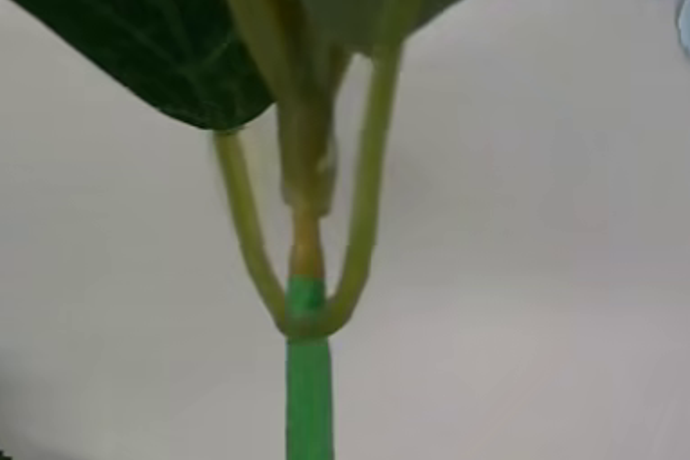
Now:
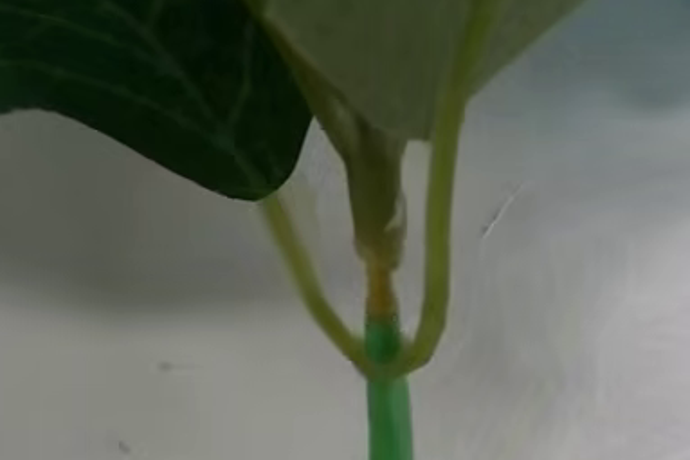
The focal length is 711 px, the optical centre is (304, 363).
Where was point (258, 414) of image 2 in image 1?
[478, 263]
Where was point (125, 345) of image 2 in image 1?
[414, 231]
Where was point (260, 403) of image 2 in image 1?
[479, 257]
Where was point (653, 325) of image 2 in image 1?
[684, 207]
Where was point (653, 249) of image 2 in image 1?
[682, 167]
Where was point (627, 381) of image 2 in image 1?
[672, 237]
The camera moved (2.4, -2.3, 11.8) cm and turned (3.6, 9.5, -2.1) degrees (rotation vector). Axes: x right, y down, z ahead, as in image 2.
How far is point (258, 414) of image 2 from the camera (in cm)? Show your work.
In image 1: (478, 263)
Lens distortion: small
Corrected for the turn = (478, 263) rotated by (-3.6, -9.5, 2.1) degrees = (359, 314)
Disparity in x = 359 − 258 = 101 px
Pixels from centre = 359 − 304 = 55 px
Depth = (focal length × move right − pixels from centre × move ahead) / disparity = (711 × 2.4 − 55 × 11.8) / 101 = (1706.4 − 649) / 101 = 1057.4 / 101 = 10.5 cm
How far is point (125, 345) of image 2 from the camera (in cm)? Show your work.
In image 1: (414, 231)
Lens distortion: small
Corrected for the turn = (414, 231) rotated by (-3.6, -9.5, 2.1) degrees = (299, 280)
Disparity in x = 299 − 125 = 174 px
Pixels from centre = 299 − 304 = -5 px
Depth = (focal length × move right − pixels from centre × move ahead) / disparity = (711 × 2.4 − (-5) × 11.8) / 174 = (1706.4 − (-59)) / 174 = 1765.4 / 174 = 10.1 cm
